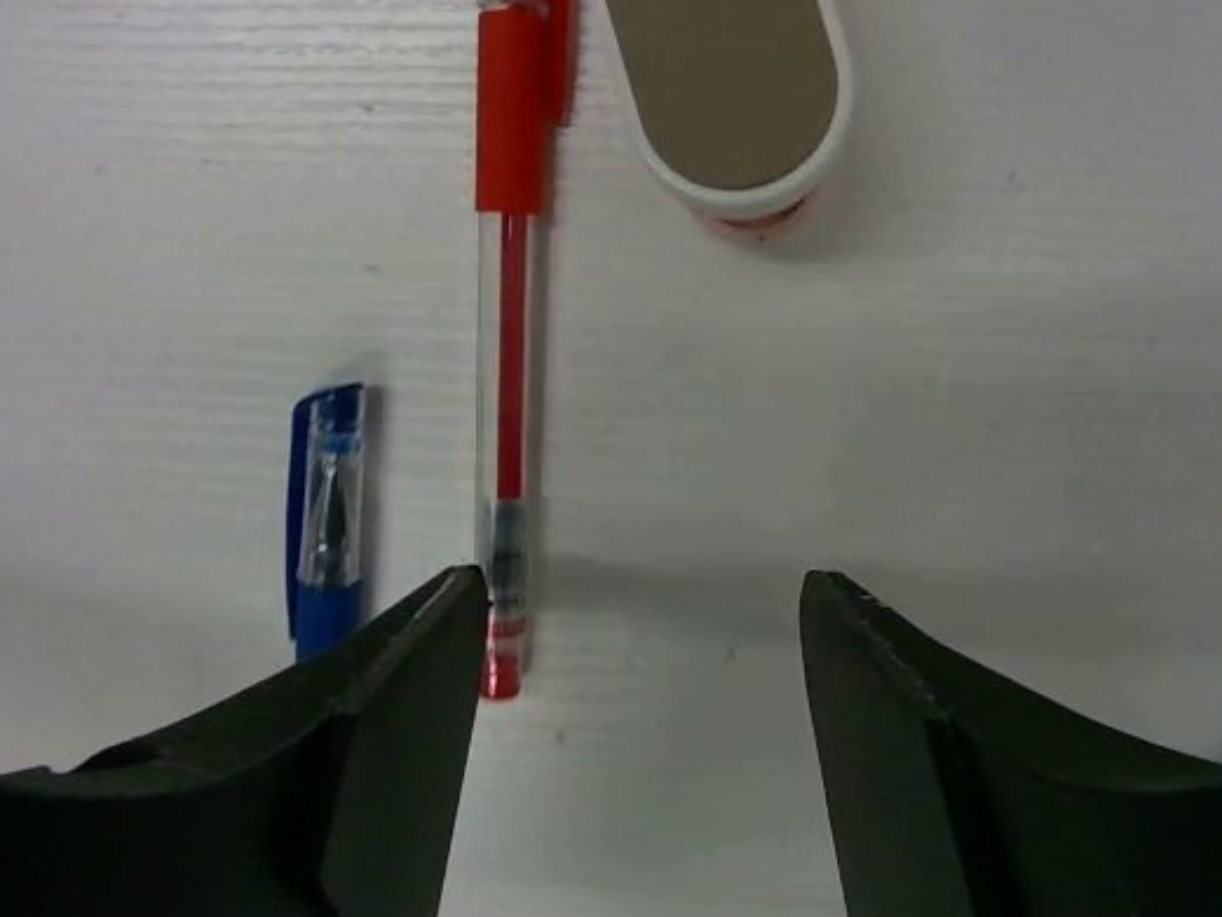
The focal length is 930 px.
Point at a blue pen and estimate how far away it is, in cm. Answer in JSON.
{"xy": [327, 458], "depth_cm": 15.6}
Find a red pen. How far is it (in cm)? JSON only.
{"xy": [514, 64], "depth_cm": 13.7}
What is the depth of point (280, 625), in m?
0.17
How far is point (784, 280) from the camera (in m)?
0.15
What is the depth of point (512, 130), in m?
0.14
